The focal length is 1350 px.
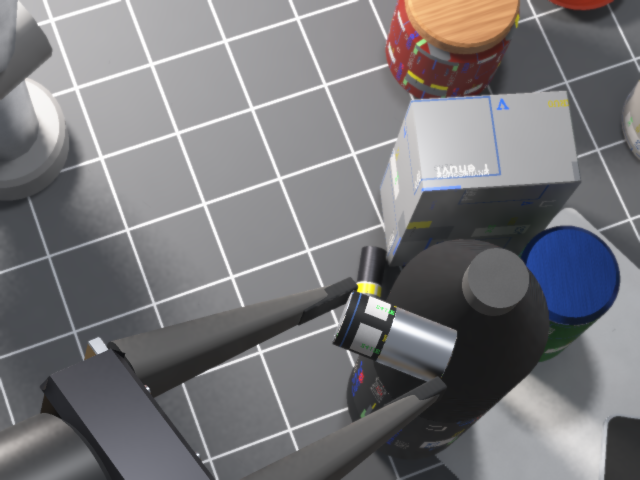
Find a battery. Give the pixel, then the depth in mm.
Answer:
(394, 337), 589 mm

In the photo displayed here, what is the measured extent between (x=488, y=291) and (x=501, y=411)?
0.319 m

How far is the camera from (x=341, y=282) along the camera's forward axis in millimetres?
608

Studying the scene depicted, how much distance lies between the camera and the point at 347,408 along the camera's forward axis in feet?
3.099

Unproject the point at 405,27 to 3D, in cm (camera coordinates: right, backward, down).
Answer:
(6.0, -94.6, -14.9)

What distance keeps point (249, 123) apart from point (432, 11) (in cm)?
16.5

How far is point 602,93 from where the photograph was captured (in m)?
1.032

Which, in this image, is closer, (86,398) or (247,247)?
(86,398)

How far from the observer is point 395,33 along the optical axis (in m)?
0.973

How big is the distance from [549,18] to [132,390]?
635mm

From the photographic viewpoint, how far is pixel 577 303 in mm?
850

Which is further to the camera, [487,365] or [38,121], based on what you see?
[38,121]

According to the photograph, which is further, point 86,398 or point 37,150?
point 37,150

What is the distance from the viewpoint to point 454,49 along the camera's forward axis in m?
0.930

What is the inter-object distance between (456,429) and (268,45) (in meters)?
0.353

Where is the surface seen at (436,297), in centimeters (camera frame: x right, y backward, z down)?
(5.9, -68.9, 2.9)

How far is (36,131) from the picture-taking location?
0.944 meters

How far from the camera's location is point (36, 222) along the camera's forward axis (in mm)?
967
